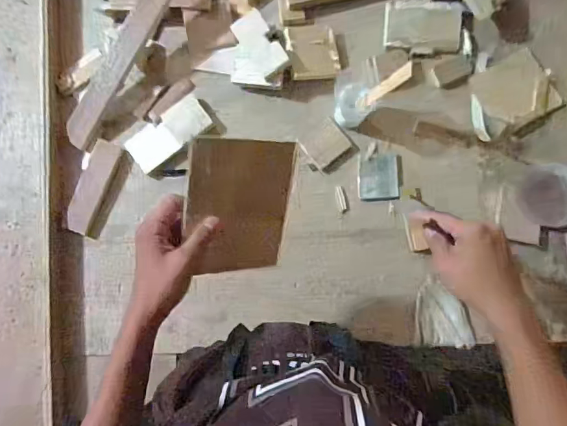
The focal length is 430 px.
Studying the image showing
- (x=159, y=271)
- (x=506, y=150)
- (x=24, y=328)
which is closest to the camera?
(x=159, y=271)

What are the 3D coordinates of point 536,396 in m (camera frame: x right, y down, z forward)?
(0.235, 0.173, 0.420)

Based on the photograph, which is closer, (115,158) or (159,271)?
(159,271)

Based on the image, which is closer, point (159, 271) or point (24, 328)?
point (159, 271)

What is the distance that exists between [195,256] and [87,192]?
1.116 ft

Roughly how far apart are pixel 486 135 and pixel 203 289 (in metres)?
0.519

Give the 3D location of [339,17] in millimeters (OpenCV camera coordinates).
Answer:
(90, -327, 744)

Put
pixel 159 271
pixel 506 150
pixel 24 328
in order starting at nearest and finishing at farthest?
pixel 159 271 < pixel 24 328 < pixel 506 150

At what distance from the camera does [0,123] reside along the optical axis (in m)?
0.690

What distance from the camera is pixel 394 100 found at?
28.84 inches

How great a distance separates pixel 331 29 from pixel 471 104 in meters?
0.261

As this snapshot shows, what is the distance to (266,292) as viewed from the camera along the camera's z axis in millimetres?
694

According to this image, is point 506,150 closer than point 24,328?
No

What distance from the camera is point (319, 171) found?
0.705 metres

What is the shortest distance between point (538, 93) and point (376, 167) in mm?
283

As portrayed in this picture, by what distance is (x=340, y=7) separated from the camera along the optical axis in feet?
2.428

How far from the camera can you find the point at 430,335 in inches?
27.07

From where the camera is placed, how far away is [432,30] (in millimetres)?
743

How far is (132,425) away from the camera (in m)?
0.389

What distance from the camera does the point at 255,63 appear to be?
684 millimetres

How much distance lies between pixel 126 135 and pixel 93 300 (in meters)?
0.285

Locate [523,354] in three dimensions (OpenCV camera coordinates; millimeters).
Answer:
(231, 139, 436)

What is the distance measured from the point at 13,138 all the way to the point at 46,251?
20.9 cm
